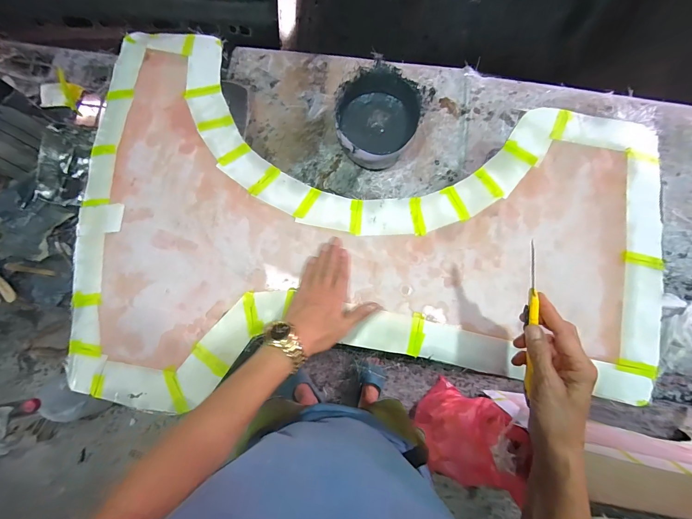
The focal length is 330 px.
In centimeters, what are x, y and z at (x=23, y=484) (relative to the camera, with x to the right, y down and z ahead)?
(-121.3, 84.6, 123.1)

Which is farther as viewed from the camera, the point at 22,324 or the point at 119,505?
the point at 22,324

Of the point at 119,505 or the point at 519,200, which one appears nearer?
the point at 119,505

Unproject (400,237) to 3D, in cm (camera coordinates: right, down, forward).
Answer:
(8.5, -3.4, 51.1)

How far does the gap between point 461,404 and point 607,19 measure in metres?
1.353

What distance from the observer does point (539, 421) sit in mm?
323

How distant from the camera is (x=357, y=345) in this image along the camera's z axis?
0.493 meters

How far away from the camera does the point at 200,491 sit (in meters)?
0.313

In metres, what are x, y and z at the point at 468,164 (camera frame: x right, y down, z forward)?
(0.266, -0.207, 0.713)

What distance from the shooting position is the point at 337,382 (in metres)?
1.315

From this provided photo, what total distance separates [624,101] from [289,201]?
0.748 m

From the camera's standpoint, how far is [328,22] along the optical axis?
3.959 feet

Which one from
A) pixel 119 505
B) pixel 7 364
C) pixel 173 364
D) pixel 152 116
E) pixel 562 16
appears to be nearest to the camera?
pixel 119 505

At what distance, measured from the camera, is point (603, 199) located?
0.504m

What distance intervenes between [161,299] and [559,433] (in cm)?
52.7

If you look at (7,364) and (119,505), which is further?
(7,364)

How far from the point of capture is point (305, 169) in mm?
737

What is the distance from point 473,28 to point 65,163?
132.6cm

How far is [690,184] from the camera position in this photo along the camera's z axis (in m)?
0.656

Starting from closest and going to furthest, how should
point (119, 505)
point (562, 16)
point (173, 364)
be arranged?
point (119, 505)
point (173, 364)
point (562, 16)

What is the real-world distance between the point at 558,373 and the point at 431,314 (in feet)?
0.598

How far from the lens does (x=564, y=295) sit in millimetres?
495

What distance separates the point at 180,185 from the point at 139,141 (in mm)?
113
